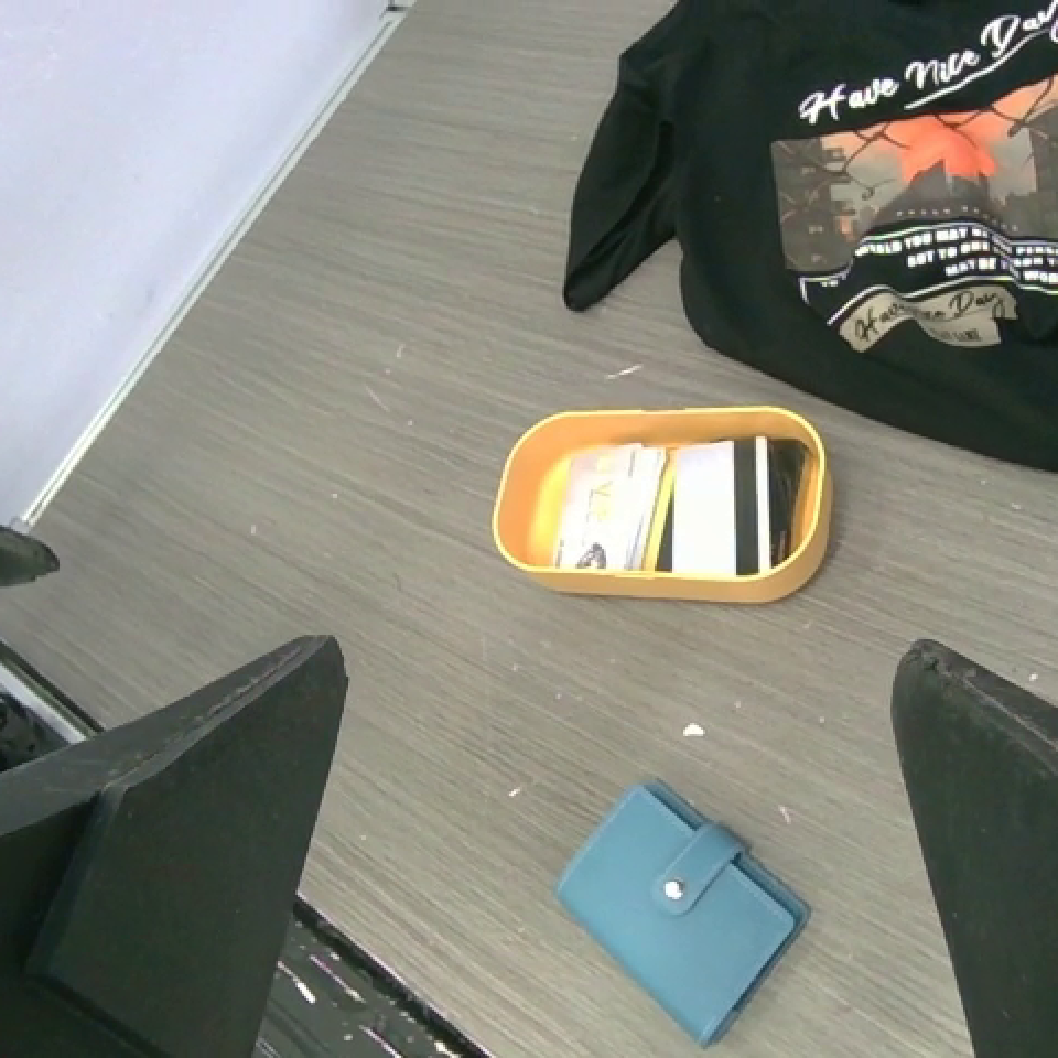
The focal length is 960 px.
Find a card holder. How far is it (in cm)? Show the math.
Location: (677, 902)
Edges: (600, 824), (759, 983)
Apparent span = √((759 − 600)² + (983 − 824)²) = 225 px
Real span ≈ 10.6 cm
Depth = focal length × real span / apparent span = 960 × 10.6 / 225 = 45.2 cm
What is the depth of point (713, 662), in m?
0.52
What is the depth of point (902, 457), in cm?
52.4
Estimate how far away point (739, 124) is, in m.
0.64
